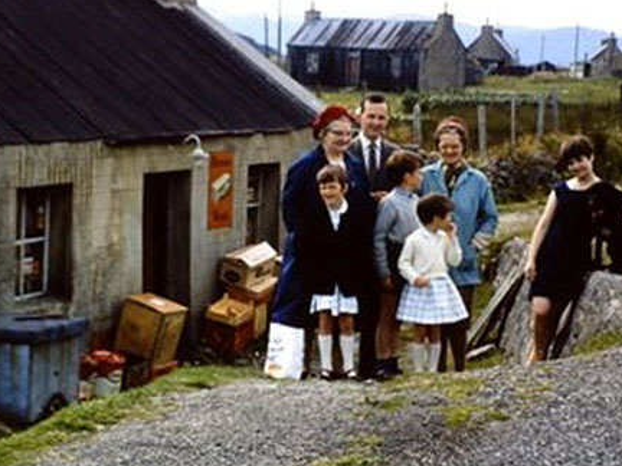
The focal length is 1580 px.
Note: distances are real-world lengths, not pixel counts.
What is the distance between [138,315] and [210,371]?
20.1 feet

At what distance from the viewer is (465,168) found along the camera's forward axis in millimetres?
11898

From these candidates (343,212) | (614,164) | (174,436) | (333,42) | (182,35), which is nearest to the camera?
(174,436)

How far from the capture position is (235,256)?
823 inches

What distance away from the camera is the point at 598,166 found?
105 ft

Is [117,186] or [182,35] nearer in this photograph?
[117,186]

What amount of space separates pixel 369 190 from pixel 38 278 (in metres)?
6.98

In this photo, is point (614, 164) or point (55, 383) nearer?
point (55, 383)

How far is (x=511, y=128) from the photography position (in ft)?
119

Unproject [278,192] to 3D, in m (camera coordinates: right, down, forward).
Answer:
(-0.46, -0.59, 22.69)

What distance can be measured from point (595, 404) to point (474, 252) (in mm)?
2744

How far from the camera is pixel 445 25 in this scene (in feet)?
235

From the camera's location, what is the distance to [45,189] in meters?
17.4

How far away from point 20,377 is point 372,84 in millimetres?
57729

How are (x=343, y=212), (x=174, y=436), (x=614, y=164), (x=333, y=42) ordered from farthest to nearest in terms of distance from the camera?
(x=333, y=42) > (x=614, y=164) > (x=343, y=212) > (x=174, y=436)

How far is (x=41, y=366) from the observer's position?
1550 cm

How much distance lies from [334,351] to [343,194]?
1196 millimetres

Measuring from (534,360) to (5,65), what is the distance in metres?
8.35

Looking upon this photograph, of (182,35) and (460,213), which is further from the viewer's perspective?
(182,35)

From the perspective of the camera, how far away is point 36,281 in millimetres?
17447

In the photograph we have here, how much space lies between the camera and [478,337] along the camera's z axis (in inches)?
626

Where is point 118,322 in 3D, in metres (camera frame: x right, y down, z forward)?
(-2.25, 1.05, 18.55)

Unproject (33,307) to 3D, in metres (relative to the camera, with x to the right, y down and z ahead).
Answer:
(-2.96, 0.79, 16.97)
